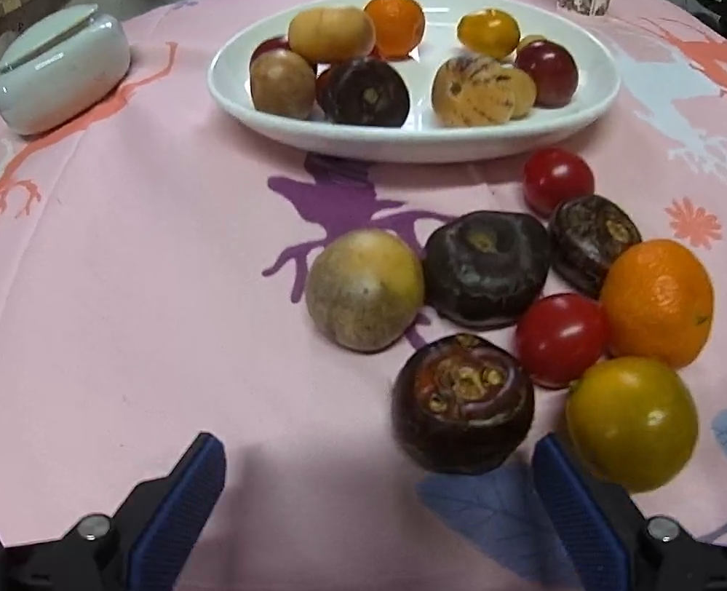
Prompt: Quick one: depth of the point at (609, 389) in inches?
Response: Close to 4.3 inches.

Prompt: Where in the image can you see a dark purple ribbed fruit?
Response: (463, 405)

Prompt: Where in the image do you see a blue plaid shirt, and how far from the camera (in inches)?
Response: I can't answer that: there isn't a blue plaid shirt in the photo.

